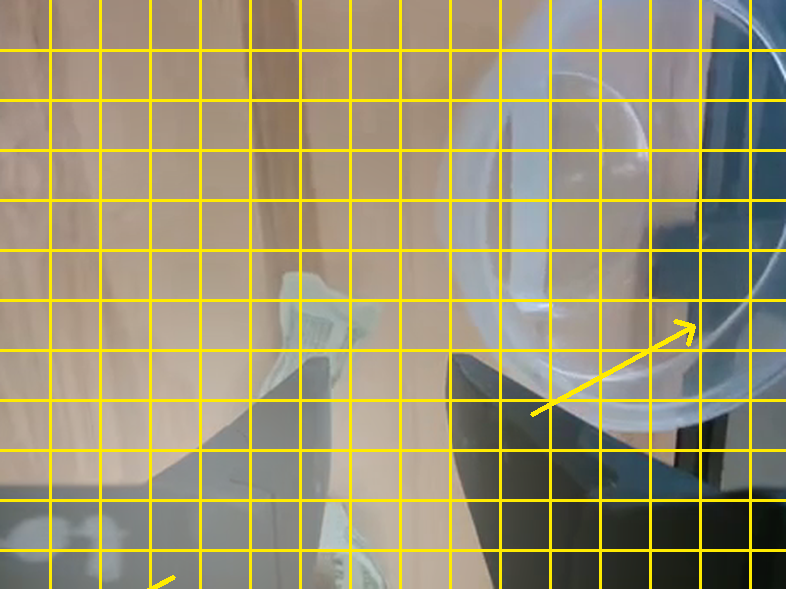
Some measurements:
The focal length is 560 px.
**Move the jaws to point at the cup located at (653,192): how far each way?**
8.9 cm to the right, then 2.2 cm up

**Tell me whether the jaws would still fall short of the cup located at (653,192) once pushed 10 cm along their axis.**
No

